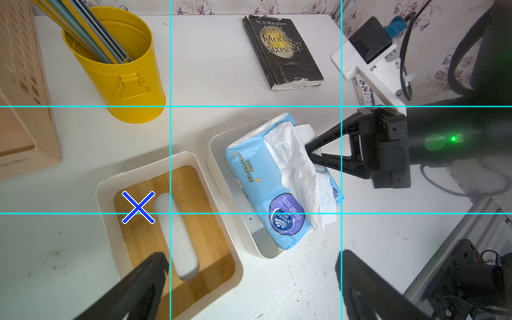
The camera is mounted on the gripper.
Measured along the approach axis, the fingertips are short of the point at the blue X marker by 13.3 cm.
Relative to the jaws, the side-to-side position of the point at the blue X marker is 16.0 cm left.
